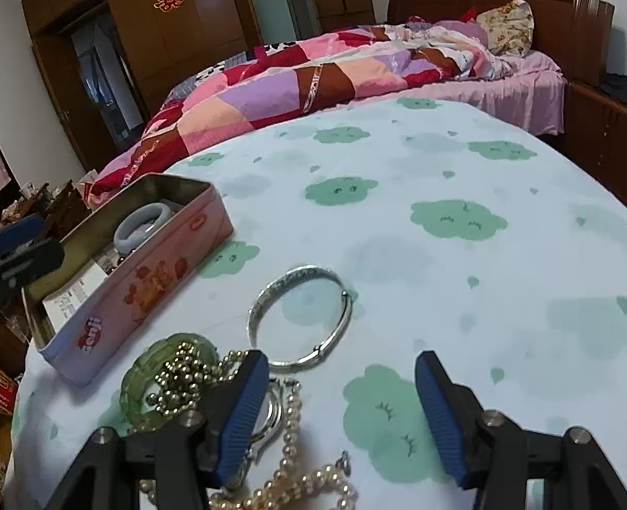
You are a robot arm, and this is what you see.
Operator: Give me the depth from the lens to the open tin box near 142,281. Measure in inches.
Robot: approximately 8.4 inches
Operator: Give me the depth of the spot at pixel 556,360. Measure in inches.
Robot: approximately 4.5 inches
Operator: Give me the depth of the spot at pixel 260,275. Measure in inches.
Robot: approximately 8.8 inches
